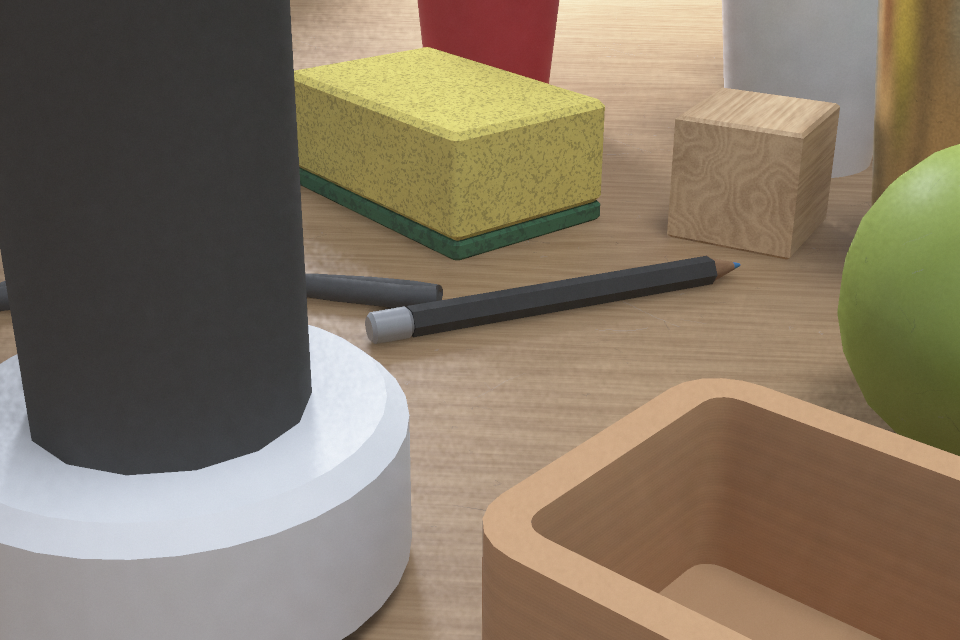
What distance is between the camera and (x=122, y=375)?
0.668 feet

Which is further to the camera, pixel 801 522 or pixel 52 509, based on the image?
pixel 801 522

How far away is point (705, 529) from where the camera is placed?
240mm

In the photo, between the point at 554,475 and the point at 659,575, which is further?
the point at 659,575

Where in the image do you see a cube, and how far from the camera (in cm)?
(752, 171), 38.3 cm

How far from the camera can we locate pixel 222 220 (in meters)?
0.199

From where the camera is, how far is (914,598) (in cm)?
21.7

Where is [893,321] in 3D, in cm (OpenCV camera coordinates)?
(8.1, 0.0, 25.4)

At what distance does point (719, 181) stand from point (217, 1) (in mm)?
231

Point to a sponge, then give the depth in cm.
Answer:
(449, 149), 37.2 cm

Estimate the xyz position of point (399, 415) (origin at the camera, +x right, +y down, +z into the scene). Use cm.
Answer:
(-1.5, 1.7, 23.5)

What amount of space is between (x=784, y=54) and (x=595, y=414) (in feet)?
0.629

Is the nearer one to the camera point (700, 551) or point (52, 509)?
point (52, 509)

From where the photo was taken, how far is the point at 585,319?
349 millimetres

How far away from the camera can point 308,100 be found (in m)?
0.426

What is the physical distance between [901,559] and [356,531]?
9.1cm

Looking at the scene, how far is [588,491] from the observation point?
0.674 feet

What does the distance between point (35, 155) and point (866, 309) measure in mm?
162

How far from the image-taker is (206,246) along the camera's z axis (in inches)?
7.84
